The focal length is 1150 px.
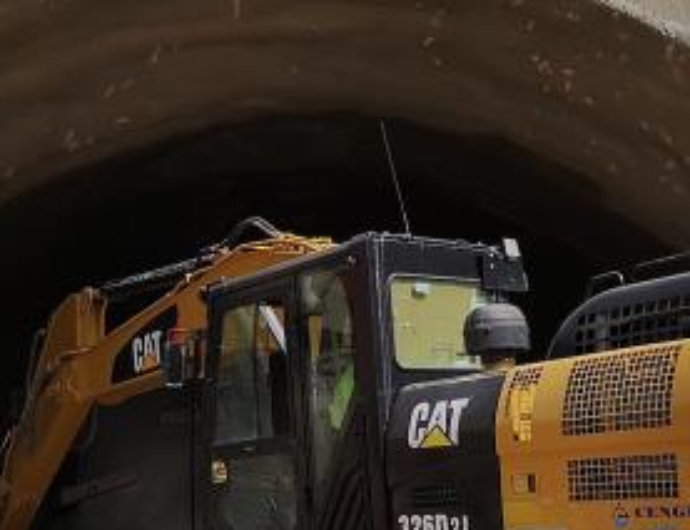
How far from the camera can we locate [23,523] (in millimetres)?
9974

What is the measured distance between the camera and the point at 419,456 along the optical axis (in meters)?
4.62

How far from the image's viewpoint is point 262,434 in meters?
5.62

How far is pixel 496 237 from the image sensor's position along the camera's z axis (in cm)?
1231

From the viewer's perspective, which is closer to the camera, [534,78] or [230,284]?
[230,284]

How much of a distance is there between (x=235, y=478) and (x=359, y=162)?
6.29 m

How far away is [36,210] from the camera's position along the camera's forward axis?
436 inches

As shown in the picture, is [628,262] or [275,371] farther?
[628,262]

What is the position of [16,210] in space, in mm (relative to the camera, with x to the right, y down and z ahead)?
(-3015, -493, 10797)

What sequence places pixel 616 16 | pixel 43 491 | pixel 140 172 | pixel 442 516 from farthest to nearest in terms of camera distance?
1. pixel 140 172
2. pixel 43 491
3. pixel 616 16
4. pixel 442 516

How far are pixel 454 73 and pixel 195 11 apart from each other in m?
2.11

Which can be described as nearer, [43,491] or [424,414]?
[424,414]

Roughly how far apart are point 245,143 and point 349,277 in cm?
628

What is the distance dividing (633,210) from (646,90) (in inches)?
57.6

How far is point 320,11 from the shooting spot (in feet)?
29.4

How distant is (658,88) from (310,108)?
10.5 ft

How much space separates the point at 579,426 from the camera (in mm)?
3906

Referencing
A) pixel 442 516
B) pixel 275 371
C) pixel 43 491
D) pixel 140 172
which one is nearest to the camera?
pixel 442 516

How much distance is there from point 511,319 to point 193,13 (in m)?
5.08

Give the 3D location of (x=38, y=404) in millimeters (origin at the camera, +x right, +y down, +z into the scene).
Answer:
(-2423, 1113, 9201)

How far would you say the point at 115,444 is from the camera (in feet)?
39.2

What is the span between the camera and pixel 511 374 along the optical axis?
4.36 m

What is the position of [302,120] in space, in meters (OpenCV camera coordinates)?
(-0.38, -1.33, 10.76)
